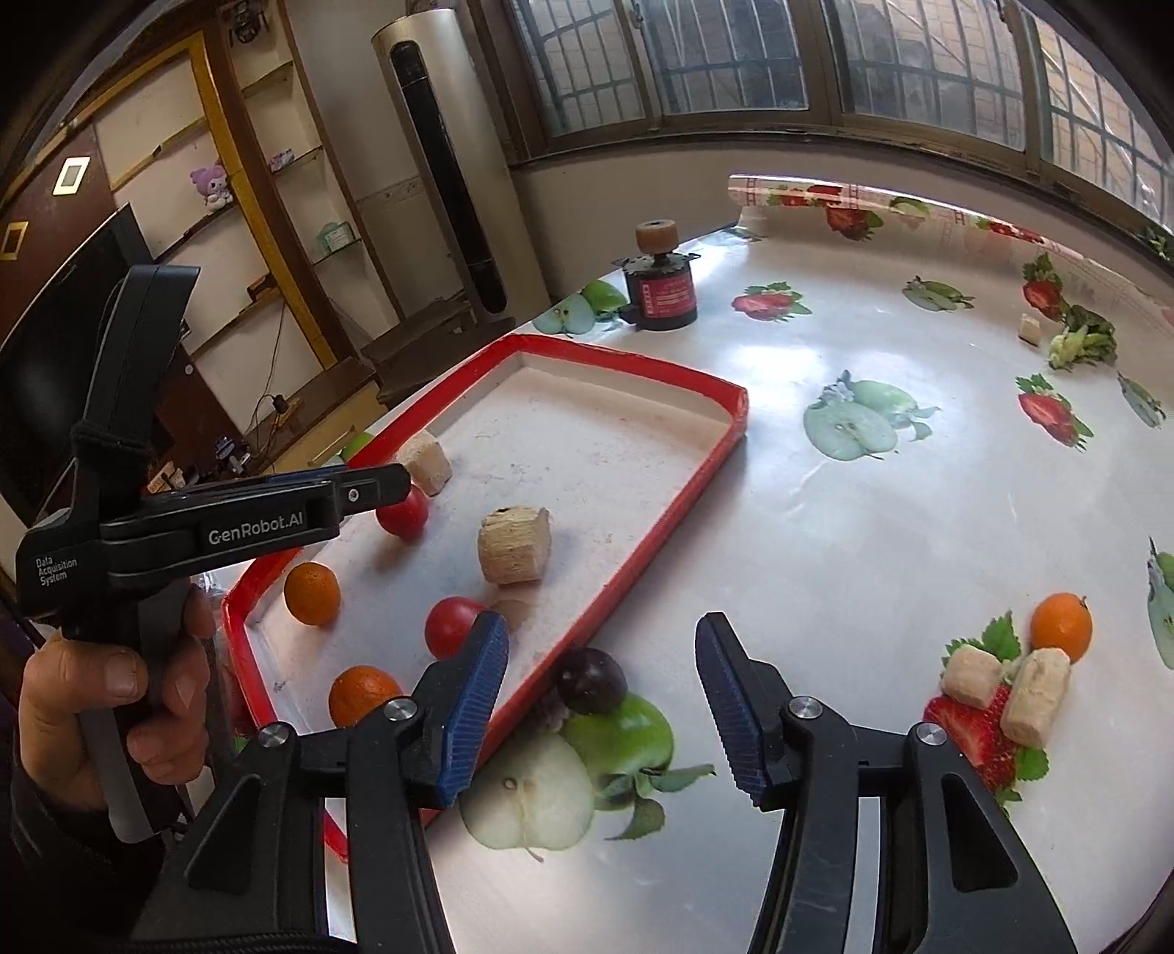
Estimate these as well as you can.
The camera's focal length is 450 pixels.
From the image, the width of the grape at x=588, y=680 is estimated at 1.0in.
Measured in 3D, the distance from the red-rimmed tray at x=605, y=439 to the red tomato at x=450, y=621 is 5.7in.
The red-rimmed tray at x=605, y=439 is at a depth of 10.6in.
